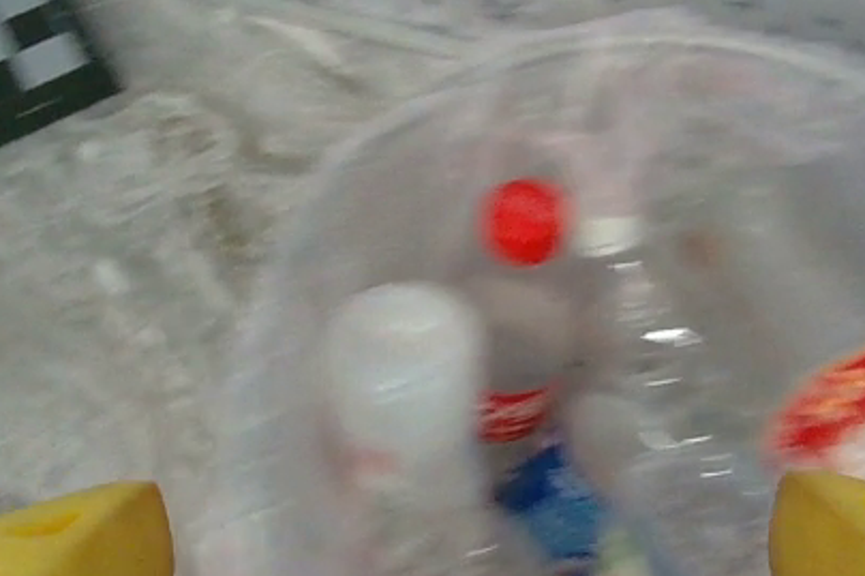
Give me the width of the red cap @ 525,210, please. Report lengths in inches. About 1.2in.
Can you tell how far the bottle @ 386,341 is from the camera? Report lengths in inches. Approximately 10.8in.
I'd like the distance from the camera to the red cap @ 525,210. Report lengths in inches. 11.9in or so.
